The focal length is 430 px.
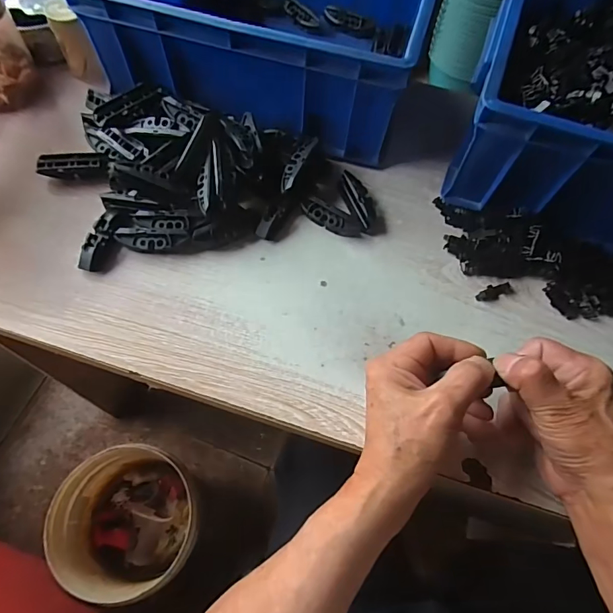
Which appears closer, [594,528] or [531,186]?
[594,528]

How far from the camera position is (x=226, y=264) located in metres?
0.422

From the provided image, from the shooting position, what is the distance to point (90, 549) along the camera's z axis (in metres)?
0.859

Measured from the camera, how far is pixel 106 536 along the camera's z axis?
91.5cm

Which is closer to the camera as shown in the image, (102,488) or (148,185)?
(148,185)

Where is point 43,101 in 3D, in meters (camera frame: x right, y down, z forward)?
(-0.307, -0.239, 0.500)

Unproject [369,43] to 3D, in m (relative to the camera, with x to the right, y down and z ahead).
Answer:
(0.081, -0.340, 0.565)

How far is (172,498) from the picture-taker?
955 mm

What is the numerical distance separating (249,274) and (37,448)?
0.944m

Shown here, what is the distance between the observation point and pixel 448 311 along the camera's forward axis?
0.412m

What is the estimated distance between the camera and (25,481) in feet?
3.292

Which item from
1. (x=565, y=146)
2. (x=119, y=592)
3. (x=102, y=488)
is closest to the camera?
(x=565, y=146)

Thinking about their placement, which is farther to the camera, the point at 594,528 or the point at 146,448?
the point at 146,448

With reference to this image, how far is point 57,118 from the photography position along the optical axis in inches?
19.94

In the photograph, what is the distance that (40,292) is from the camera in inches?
15.71

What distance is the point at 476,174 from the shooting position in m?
0.434

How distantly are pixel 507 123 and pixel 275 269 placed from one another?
237 millimetres

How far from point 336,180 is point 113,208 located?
230 mm

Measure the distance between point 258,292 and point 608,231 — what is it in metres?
0.336

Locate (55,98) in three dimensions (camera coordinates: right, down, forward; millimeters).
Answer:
(-296, -244, 504)

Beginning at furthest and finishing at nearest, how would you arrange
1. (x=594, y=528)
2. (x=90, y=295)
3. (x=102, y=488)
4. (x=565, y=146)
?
(x=102, y=488) → (x=90, y=295) → (x=565, y=146) → (x=594, y=528)

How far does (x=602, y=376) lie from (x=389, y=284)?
0.187 m

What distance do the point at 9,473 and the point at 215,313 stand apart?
3.114 feet
